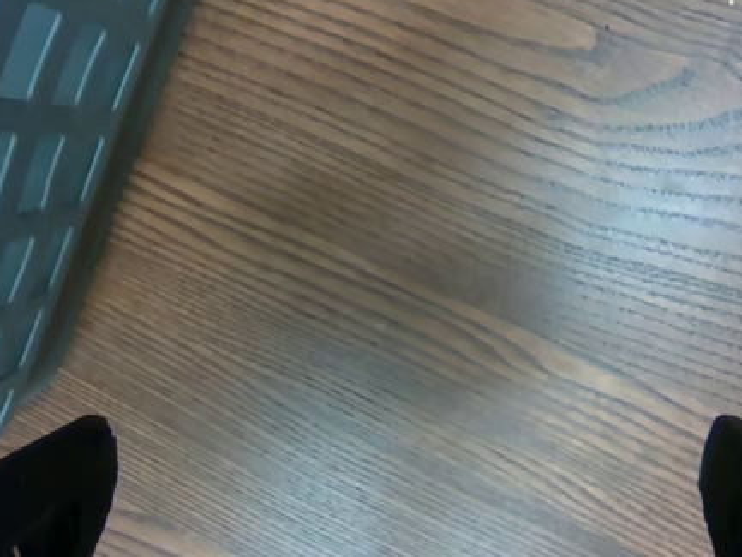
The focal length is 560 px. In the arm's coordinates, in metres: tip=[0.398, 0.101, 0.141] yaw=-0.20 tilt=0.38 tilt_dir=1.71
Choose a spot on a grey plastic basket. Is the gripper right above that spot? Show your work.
Grey plastic basket: at (14, 33)
Where the gripper would land: (442, 295)
Error right in the picture ≈ -0.108 m
Error up in the picture ≈ 0.083 m
Picture right, in the arm's axes = (cos(yaw), sin(yaw)) = (cos(-0.20), sin(-0.20)) = (0.980, -0.199)
Picture up, in the arm's axes = (-sin(yaw), cos(yaw)) = (0.199, 0.980)
Move = error right * picture right + error up * picture up = -0.108 * (0.980, -0.199) + 0.083 * (0.199, 0.980) = (-0.089, 0.103) m
Goal = tip + move = (0.398, 0.101) + (-0.089, 0.103) = (0.309, 0.204) m
Distance to move = sqrt((-0.089)^2 + 0.103^2) = 0.136 m
Lined up (within 0.02 m)? 0.136 >= 0.02, so no
